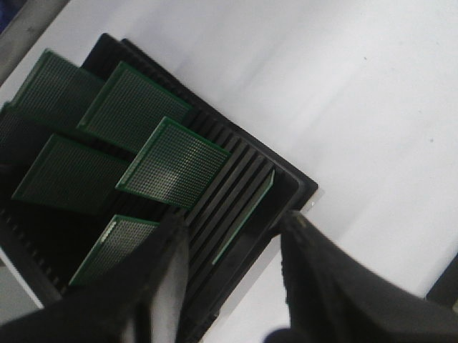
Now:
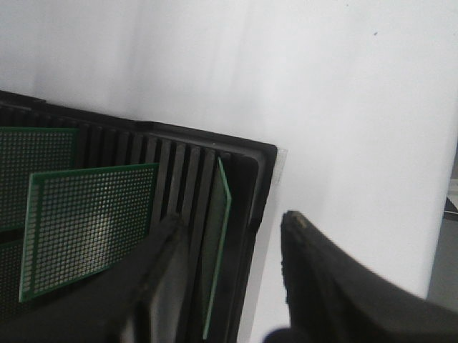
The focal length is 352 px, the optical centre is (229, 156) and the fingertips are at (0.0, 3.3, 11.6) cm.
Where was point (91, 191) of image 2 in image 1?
[186, 146]
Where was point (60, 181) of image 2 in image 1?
[175, 129]
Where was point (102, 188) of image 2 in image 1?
[193, 149]
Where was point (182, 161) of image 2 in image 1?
[248, 160]
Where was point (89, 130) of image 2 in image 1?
[199, 112]
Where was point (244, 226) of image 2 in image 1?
[266, 226]
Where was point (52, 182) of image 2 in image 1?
[171, 128]
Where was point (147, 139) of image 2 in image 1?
[232, 135]
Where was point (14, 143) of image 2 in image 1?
[155, 96]
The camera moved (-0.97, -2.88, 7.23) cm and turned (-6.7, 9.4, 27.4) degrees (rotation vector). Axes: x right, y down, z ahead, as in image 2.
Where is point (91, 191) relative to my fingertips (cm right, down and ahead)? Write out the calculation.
Match in image 1: (186, 146)
Lens distortion: small
With the camera's turn undone = (186, 146) rotated by (6.7, -9.4, -27.4) degrees = (118, 141)
Shift in y = 141 − 191 = -50 px
Pixels from centre = 141 − 156 = -15 px
Depth = (focal length × move down − pixels from centre × move ahead) / shift = (352 × (-2.88) − (-15) × 7.23) / (-50) = (-1013.76 − (-108.45)) / (-50) = -905.31 / (-50) = 18.1 cm
Right of the camera = (x − centre x) × depth / focal length = (91 − 229) × 18.1 / 352 = -7.1 cm
Down from the camera = (y − centre y) × depth / focal length = (191 − 156) × 18.1 / 352 = 1.8 cm
Offset = (right, down, depth) − fingertips = (-7.1, 1.8, 18.1) − (0.0, 3.3, 11.6) = (-7.1, -1.5, 6.5) cm
Between the fingers? no
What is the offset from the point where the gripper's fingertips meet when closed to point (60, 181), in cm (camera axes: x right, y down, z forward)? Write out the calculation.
Match in image 1: (175, 129)
Lens distortion: small
With the camera's turn undone = (175, 129) rotated by (6.7, -9.4, -27.4) degrees = (98, 130)
Shift in y = 130 − 181 = -51 px
Pixels from centre = 130 − 156 = -26 px
Depth = (focal length × move down − pixels from centre × move ahead) / shift = (352 × (-2.88) − (-26) × 7.23) / (-51) = (-1013.76 − (-187.98)) / (-51) = -825.78 / (-51) = 16.2 cm
Right of the camera = (x − centre x) × depth / focal length = (60 − 229) × 16.2 / 352 = -7.8 cm
Down from the camera = (y − centre y) × depth / focal length = (181 − 156) × 16.2 / 352 = 1.2 cm
Offset = (right, down, depth) − fingertips = (-7.8, 1.2, 16.2) − (0.0, 3.3, 11.6) = (-7.8, -2.1, 4.6) cm
Between the fingers? no
